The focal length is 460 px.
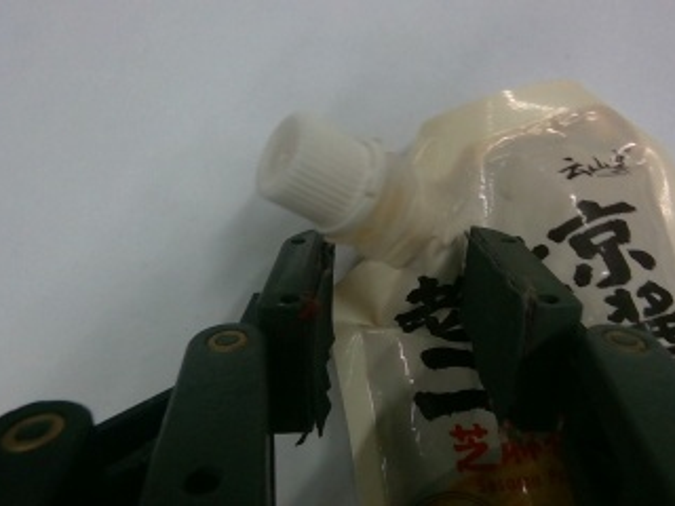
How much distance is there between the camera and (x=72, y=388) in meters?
0.11

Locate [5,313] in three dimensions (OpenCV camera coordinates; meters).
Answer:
(-0.086, 0.016, 0.122)

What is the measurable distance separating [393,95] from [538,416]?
0.09 meters

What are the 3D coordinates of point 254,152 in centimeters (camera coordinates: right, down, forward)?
(-2.2, -2.7, 12.5)

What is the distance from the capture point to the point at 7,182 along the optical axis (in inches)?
5.21

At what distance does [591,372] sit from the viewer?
59 millimetres

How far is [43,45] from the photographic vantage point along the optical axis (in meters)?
0.14

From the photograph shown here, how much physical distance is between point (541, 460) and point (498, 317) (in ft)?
0.08

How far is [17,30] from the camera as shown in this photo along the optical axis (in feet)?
0.48

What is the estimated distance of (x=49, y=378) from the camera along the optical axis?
116 mm

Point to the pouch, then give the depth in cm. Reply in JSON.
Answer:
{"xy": [553, 199], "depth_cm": 9.4}

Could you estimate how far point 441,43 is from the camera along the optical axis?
12.6 centimetres

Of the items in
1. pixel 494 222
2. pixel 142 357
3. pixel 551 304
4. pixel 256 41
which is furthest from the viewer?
pixel 256 41

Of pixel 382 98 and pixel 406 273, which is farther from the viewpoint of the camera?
pixel 382 98

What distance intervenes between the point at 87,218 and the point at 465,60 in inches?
4.39

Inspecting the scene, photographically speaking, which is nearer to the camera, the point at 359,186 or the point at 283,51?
the point at 359,186

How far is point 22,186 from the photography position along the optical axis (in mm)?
132

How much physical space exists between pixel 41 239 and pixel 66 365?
36 mm
